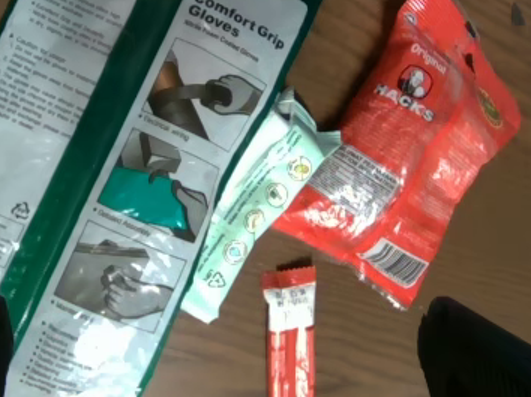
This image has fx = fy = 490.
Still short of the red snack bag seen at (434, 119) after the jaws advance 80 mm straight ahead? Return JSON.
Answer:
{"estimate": true}
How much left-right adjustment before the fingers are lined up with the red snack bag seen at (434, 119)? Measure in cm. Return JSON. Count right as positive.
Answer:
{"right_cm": 12.1}
